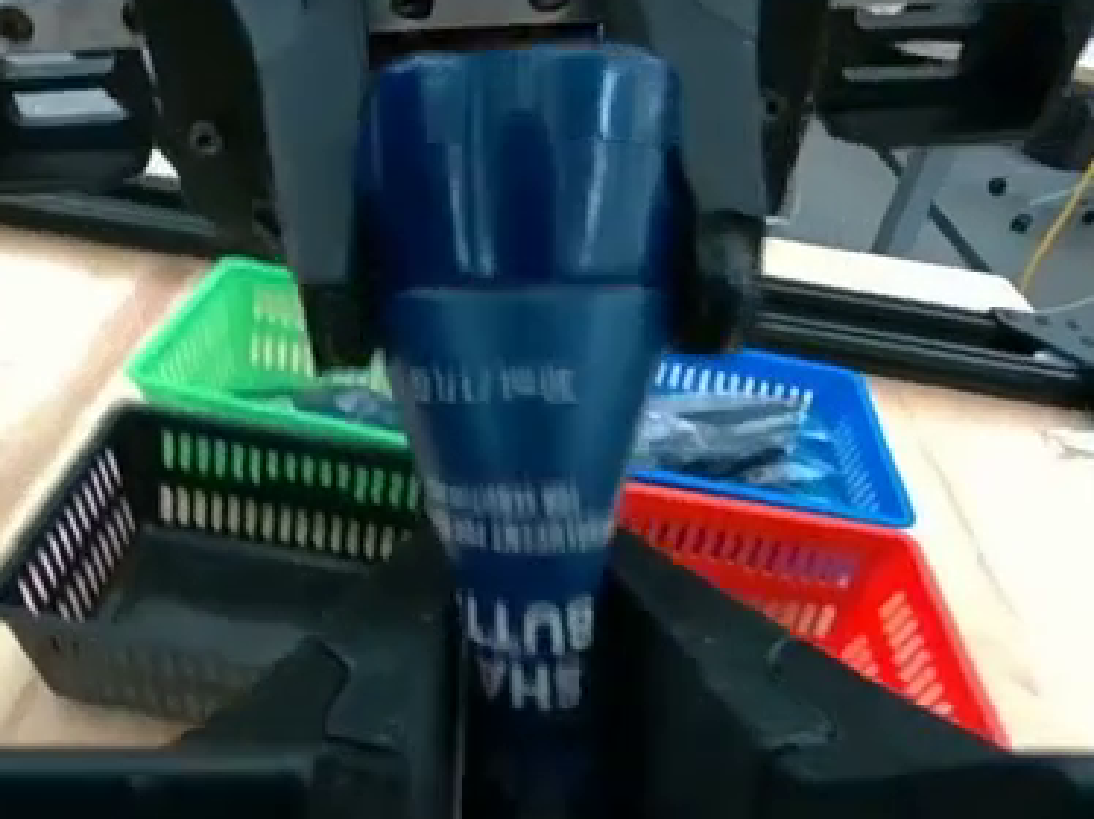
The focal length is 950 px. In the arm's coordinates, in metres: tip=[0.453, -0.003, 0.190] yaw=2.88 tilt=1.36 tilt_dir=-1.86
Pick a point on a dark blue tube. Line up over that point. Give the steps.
Dark blue tube: pixel (516, 136)
Going straight down, the gripper lands: below the image
Error right in the image ≈ -0.009 m
Error up in the image ≈ -0.012 m (as if seen from straight overhead; perspective puts the point's pixel above the landing spot)
Image right, in the arm's axes = (cos(yaw), sin(yaw)) = (cos(2.88), sin(2.88)) = (-0.966, 0.259)
Image up, in the arm's axes = (-sin(yaw), cos(yaw)) = (-0.259, -0.966)
Move = error right × image right + error up × image up = -0.009 × (-0.966, 0.259) + (-0.012) × (-0.259, -0.966) = (0.012, 0.009) m
New position = tip + move = (0.453, -0.003) + (0.012, 0.009) = (0.465, 0.006) m
Length of the move = √(0.012² + 0.009²) = 0.015 m
Lined up before moving (within 0.02 m)? 0.015 < 0.02, so yes
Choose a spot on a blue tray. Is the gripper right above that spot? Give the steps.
Blue tray: pixel (867, 501)
Going straight down, the gripper lands: below the image
Error right in the image ≈ 0.170 m
Error up in the image ≈ 0.192 m
Image right, in the arm's axes = (cos(yaw), sin(yaw)) = (cos(2.88), sin(2.88)) = (-0.966, 0.259)
Image up, in the arm's axes = (-sin(yaw), cos(yaw)) = (-0.259, -0.966)
Move = error right × image right + error up × image up = 0.170 × (-0.966, 0.259) + 0.192 × (-0.259, -0.966) = (-0.214, -0.141) m
New position = tip + move = (0.453, -0.003) + (-0.214, -0.141) = (0.239, -0.144) m
Length of the move = √((-0.214)² + (-0.141)²) = 0.256 m
Lined up (within 0.02 m)? 0.256 ≥ 0.02, so no
